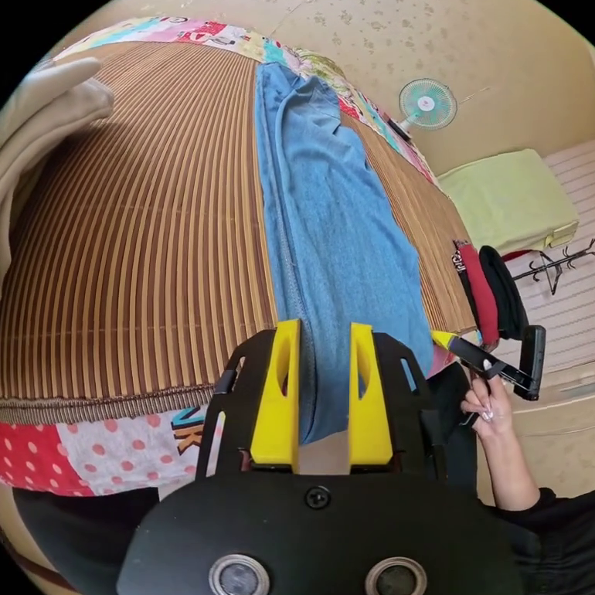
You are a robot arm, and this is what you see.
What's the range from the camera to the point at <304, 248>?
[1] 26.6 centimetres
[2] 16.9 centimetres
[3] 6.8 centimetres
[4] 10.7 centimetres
1
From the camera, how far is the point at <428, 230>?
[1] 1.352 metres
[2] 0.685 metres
2
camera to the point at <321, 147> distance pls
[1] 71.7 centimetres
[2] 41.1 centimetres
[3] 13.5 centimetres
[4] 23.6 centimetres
2
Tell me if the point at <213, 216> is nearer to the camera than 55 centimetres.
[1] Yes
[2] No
1
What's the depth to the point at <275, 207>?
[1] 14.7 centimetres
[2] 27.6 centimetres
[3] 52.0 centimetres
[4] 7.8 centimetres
2
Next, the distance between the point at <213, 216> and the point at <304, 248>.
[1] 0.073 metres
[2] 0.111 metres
2
